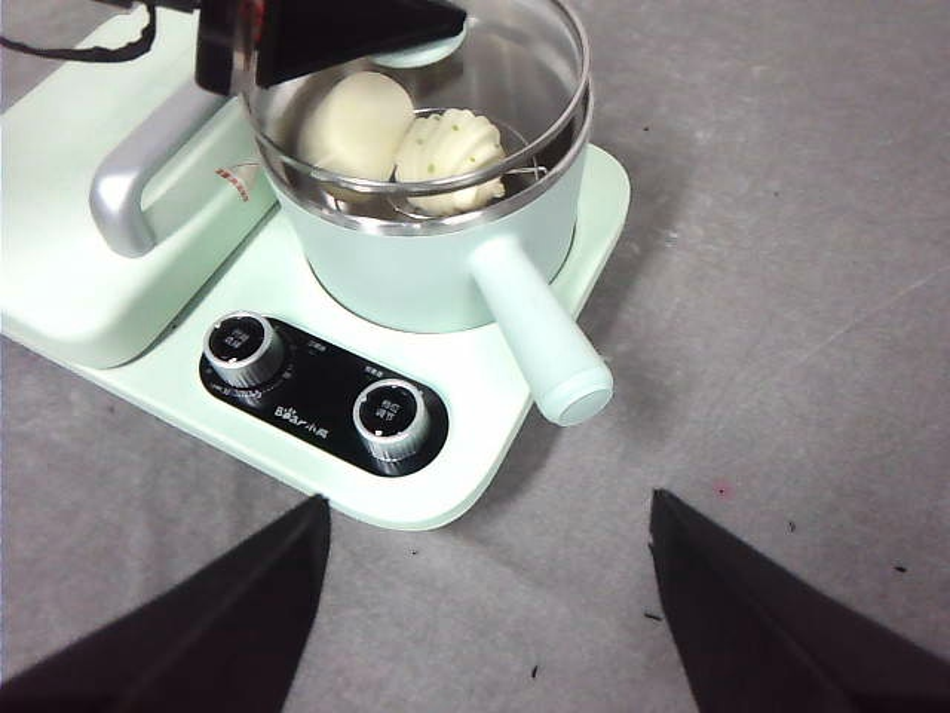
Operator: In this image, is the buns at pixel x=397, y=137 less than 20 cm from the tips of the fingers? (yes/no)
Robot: No.
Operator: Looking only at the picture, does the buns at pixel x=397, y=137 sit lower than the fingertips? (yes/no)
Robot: No.
